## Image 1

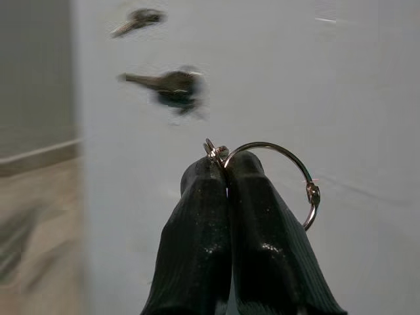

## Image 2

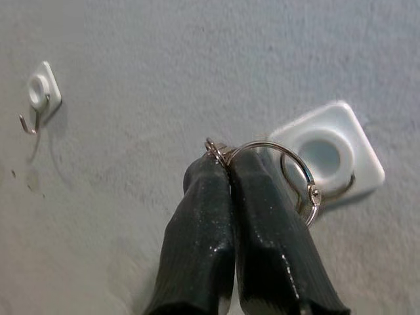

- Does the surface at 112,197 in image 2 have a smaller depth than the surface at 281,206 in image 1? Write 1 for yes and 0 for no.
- 0
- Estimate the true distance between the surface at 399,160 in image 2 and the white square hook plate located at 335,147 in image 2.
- 2.2 cm
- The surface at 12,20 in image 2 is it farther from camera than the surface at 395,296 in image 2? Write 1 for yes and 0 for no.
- 1
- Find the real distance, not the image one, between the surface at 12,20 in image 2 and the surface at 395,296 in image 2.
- 32.6 cm
